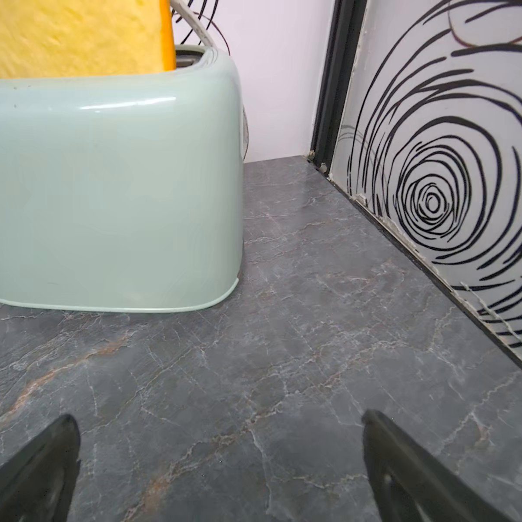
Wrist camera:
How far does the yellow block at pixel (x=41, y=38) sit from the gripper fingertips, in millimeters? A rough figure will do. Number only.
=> 201
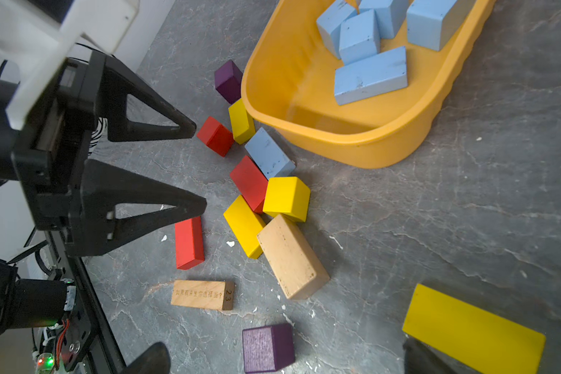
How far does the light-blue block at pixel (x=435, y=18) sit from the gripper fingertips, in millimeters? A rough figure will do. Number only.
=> 233
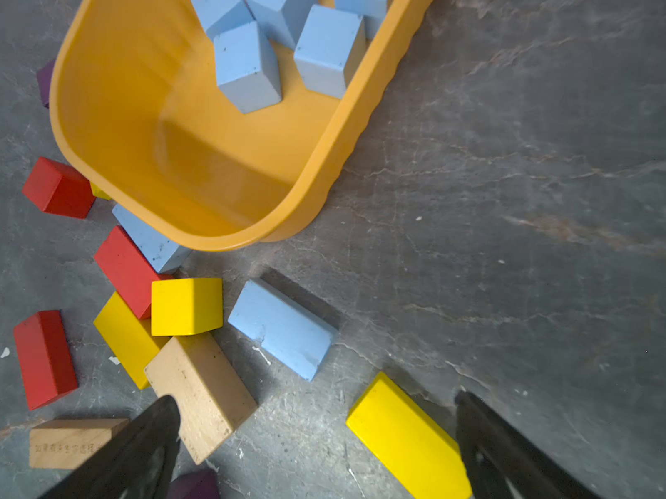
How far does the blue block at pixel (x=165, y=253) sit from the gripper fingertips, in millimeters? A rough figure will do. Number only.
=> 142
